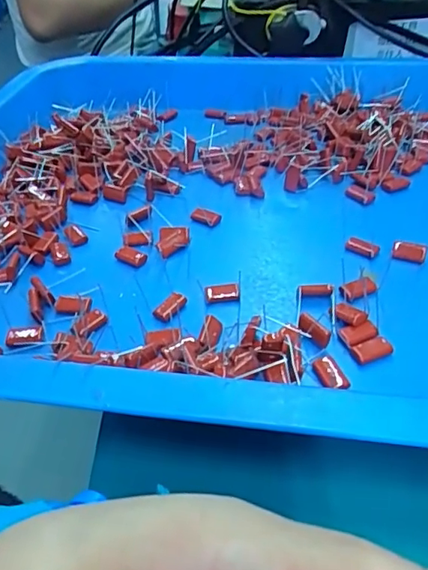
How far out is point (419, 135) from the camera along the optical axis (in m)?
0.353

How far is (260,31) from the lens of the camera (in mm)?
437

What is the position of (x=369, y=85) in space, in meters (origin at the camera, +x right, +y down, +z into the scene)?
(0.113, -0.145, 0.391)

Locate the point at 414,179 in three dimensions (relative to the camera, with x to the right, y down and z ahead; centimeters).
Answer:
(12.2, -6.4, 32.7)

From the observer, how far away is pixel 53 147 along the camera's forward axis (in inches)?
13.60

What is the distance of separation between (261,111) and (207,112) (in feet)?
0.144

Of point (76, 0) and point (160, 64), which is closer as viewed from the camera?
point (160, 64)

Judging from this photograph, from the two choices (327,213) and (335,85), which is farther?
(335,85)

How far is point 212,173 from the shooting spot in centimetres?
33.6

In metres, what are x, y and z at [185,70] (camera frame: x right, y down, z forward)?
(-0.022, -0.167, 0.415)

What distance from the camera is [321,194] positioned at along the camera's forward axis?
31.4cm

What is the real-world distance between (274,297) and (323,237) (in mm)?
52

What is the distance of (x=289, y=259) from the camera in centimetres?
27.0

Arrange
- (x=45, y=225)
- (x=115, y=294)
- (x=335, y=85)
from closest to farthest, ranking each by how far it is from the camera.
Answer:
1. (x=115, y=294)
2. (x=45, y=225)
3. (x=335, y=85)

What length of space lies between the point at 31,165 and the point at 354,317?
221 mm

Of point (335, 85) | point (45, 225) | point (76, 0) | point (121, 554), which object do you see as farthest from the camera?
point (76, 0)

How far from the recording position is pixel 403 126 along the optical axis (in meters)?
0.354

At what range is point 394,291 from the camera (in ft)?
0.817

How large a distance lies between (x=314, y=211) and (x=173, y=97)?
184 millimetres

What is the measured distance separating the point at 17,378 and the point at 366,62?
0.350m

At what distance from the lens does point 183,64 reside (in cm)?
41.7

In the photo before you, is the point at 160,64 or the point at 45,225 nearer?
the point at 45,225

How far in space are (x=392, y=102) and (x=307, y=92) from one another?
0.062 meters
